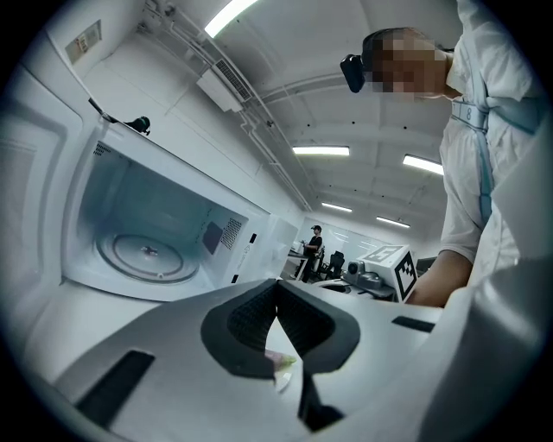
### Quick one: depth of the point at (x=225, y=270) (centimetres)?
25.7 cm.

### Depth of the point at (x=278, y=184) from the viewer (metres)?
The point at (x=278, y=184) sits about 4.575 m away.

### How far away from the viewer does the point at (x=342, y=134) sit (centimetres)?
Roughly 253.6 cm.

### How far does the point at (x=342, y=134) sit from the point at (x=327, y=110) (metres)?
Close to 0.681 m.

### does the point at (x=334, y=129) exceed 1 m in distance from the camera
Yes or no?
Yes.

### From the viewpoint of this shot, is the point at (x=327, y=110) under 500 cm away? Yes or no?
Yes.

